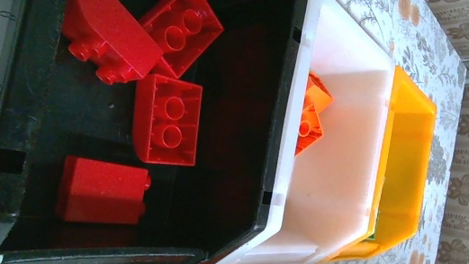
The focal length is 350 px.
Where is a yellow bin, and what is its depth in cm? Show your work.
Position in the image: (408, 140)
Edges: (368, 258), (425, 95)
Size in pixels = sqrt((425 - 368)^2 + (258 - 95)^2) = 173 px
True size ≈ 18.0 cm
Distance = focal length * true size / size in pixels = 350 * 18.0 / 173 = 36.4 cm
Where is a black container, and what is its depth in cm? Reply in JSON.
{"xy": [56, 111], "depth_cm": 17.2}
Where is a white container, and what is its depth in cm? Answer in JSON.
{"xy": [321, 201], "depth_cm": 30.0}
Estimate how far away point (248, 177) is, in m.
0.19
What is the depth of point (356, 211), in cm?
27.9
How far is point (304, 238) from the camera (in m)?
0.30
